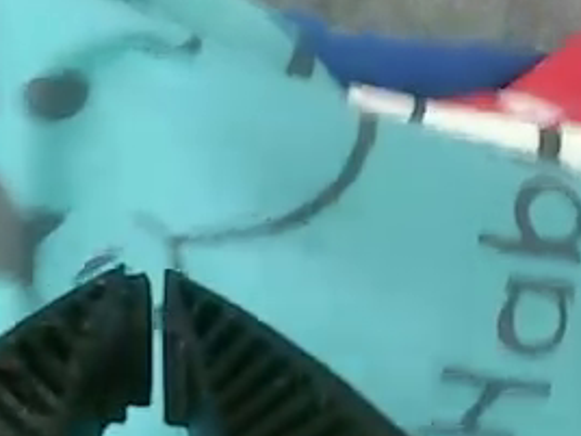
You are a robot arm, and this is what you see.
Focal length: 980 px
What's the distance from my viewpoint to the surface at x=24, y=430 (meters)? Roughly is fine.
Maybe 0.10 meters.
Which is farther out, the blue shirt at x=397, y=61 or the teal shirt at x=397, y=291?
The blue shirt, it's more distant.
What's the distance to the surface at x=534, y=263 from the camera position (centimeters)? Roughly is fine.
Its depth is about 16 centimeters.
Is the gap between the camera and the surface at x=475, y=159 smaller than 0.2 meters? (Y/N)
Y
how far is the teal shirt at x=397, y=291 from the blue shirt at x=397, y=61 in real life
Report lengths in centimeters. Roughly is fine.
6 centimeters or so.
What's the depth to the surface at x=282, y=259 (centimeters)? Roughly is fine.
It's roughly 15 centimeters from the lens.
